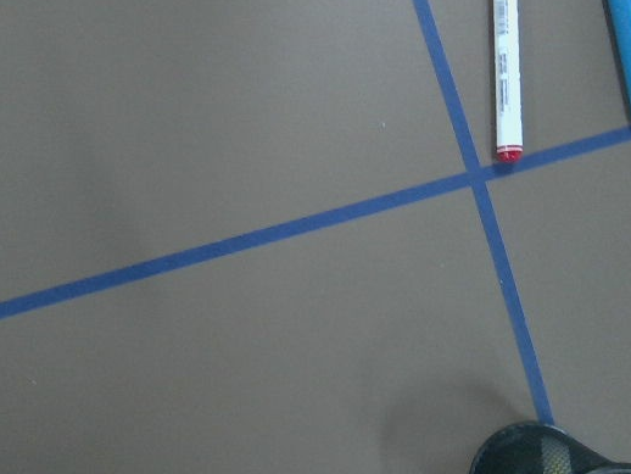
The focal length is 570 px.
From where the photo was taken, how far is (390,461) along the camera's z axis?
33.7 centimetres

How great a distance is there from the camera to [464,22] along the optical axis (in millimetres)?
349

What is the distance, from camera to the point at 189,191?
335 millimetres

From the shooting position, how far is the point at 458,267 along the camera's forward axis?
34.4 centimetres

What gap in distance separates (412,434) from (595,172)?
0.196 m

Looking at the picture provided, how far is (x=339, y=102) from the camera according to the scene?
34.3 centimetres

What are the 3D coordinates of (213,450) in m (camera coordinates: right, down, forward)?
(-0.060, 0.126, 0.331)

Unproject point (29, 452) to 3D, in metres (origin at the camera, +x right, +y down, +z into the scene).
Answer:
(-0.167, 0.126, 0.324)

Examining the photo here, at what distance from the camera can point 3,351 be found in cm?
32.5

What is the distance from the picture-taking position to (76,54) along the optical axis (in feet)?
1.096

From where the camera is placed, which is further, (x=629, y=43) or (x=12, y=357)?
(x=629, y=43)

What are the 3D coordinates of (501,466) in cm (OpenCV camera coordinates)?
(10.8, 13.3, 32.6)

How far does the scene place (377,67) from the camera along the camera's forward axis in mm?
345

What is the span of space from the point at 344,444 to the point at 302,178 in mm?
161

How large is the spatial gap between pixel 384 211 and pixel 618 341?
0.544 ft

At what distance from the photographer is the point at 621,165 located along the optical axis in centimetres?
35.2

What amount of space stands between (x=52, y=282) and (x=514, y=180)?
0.282 metres

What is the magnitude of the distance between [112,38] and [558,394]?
13.51 inches

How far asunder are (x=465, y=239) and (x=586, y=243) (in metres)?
0.075
